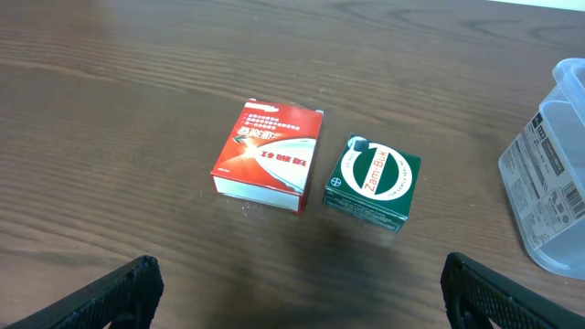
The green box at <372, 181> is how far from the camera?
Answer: From the lens, the green box at <372, 181> is about 0.226 meters away.
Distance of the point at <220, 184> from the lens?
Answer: From the viewpoint of this photo, the point at <220, 184> is 0.229 meters away.
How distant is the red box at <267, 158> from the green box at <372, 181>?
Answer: The direct distance between the green box at <372, 181> and the red box at <267, 158> works out to 0.082 meters.
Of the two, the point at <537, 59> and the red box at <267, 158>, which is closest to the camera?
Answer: The point at <537, 59> and the red box at <267, 158> differ in depth, and the closer of them is the red box at <267, 158>.
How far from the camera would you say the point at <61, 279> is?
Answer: The estimated depth of the point at <61, 279> from the camera is 0.198 meters.
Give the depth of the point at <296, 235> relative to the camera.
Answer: The camera sees the point at <296, 235> at a depth of 0.225 meters.
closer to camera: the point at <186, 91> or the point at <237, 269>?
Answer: From the camera's viewpoint, the closer of the point at <186, 91> and the point at <237, 269> is the point at <237, 269>.
